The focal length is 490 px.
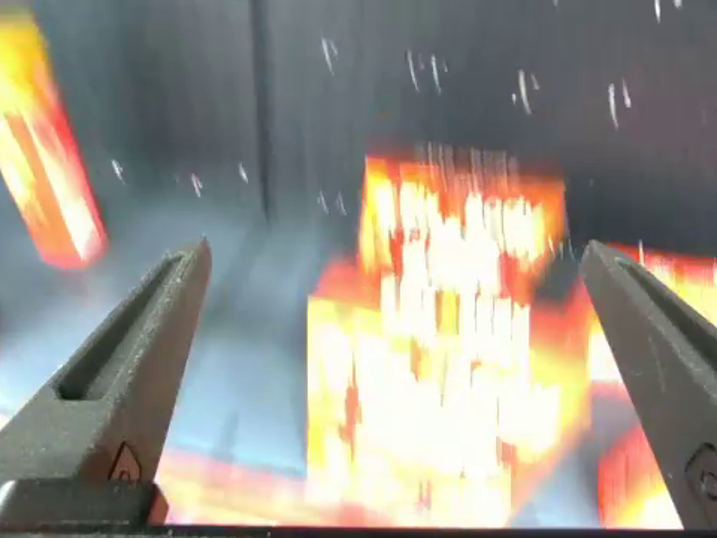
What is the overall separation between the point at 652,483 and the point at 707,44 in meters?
0.32

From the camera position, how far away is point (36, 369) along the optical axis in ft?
1.30

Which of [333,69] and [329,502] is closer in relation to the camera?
[329,502]

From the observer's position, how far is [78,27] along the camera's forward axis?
46.1 centimetres

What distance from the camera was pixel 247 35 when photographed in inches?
17.11

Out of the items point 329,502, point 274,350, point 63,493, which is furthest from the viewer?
point 274,350

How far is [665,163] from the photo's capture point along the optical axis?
433mm

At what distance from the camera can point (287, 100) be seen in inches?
18.54

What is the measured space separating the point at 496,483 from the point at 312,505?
0.415 feet

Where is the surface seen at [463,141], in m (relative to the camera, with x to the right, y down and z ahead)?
(0.100, -0.121, 0.461)

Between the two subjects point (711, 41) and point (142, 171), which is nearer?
point (711, 41)

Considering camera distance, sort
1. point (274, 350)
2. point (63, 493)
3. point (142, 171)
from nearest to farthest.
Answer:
point (63, 493), point (274, 350), point (142, 171)

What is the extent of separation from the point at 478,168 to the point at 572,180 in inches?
3.52

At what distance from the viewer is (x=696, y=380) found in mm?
79

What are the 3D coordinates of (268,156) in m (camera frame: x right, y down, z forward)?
(-0.095, -0.119, 0.517)

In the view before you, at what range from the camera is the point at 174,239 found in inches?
20.29

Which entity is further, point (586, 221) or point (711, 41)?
point (586, 221)

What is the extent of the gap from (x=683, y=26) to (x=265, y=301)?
0.41 m

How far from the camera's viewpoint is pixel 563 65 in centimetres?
39.7

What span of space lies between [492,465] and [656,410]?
0.733 feet

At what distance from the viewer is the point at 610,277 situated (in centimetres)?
10.8

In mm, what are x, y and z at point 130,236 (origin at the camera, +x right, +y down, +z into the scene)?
(-239, -34, 516)

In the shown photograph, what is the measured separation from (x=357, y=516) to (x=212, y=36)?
415mm
